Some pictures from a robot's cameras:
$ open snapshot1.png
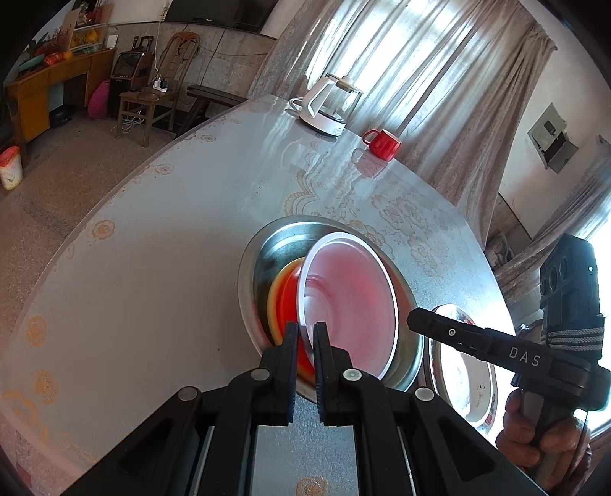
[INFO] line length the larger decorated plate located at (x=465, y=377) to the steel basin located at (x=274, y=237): 322mm
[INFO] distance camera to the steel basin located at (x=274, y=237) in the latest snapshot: 182mm
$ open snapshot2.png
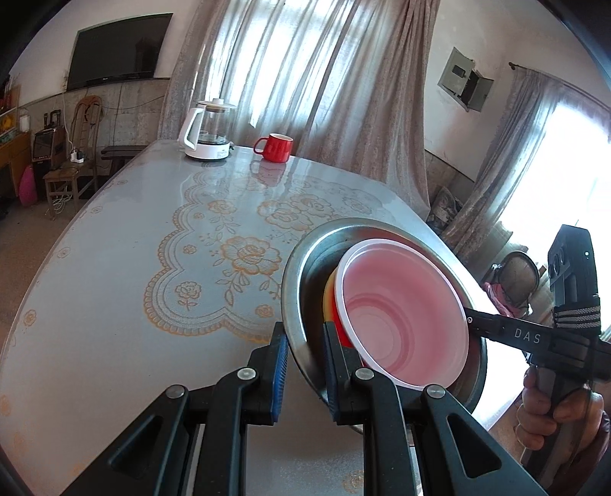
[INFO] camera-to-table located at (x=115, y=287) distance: 217mm
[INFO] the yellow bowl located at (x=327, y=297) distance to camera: 128mm
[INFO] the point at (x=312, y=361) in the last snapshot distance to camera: 107mm
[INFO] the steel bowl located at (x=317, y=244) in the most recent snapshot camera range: 161mm
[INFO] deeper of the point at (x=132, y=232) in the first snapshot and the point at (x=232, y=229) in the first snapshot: the point at (x=232, y=229) in the first snapshot
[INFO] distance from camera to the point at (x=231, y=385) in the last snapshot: 68mm
